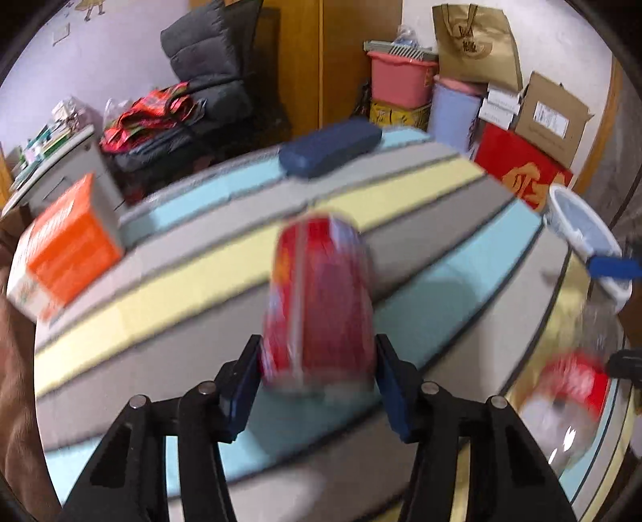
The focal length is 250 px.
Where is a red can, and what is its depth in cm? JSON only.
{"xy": [317, 332], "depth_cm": 10.0}
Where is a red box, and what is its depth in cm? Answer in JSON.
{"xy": [506, 156], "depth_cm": 62.6}
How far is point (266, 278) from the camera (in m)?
0.163
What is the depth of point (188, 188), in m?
0.230
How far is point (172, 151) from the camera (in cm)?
49.4
